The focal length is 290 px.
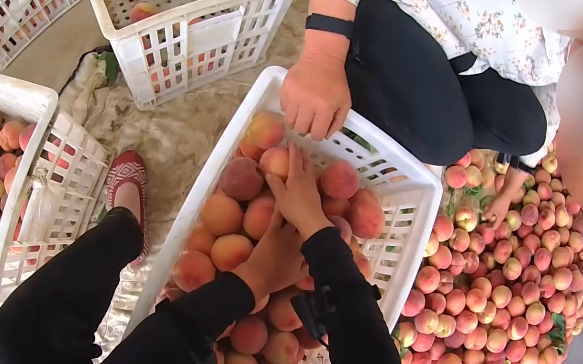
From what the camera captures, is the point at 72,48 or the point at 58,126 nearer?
the point at 58,126

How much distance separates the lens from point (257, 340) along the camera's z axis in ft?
1.437

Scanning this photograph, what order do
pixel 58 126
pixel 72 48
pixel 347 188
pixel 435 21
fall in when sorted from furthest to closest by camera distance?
pixel 72 48, pixel 347 188, pixel 435 21, pixel 58 126

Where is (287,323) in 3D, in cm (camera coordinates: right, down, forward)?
(-0.3, 24.1, 46.4)

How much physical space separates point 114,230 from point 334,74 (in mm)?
406

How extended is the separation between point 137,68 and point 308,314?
0.487 metres

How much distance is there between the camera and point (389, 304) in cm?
41.5

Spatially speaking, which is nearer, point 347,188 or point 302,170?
point 302,170

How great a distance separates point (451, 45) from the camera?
0.414m

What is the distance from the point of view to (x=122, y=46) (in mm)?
354

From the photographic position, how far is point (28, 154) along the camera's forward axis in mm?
264

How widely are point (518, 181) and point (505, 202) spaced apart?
0.285 ft

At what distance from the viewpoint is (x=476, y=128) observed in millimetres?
463

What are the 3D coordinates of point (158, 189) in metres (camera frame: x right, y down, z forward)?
(-0.295, 0.012, 0.607)

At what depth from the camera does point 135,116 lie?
0.595 m

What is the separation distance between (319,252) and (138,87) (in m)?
0.474

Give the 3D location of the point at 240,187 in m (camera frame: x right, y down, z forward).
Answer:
(-0.080, 0.008, 0.461)

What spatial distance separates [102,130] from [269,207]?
42.5cm

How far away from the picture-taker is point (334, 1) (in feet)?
1.121

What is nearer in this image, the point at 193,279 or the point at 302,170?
the point at 193,279

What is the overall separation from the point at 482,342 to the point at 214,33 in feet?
3.416

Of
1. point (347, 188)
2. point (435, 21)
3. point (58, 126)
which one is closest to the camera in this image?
point (58, 126)

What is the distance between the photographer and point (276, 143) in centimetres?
49.9
